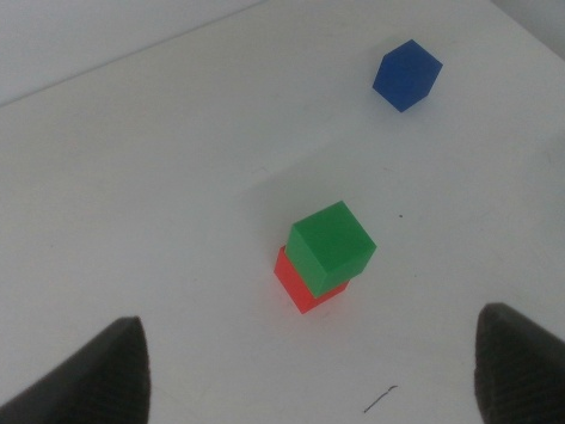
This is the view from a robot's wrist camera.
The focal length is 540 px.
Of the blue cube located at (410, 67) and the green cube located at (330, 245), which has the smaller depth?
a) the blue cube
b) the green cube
b) the green cube
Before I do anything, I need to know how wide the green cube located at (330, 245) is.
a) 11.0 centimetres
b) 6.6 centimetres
b) 6.6 centimetres
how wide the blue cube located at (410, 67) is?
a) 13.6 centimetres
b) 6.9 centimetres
b) 6.9 centimetres
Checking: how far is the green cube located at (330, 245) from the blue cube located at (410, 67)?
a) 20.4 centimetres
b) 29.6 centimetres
b) 29.6 centimetres
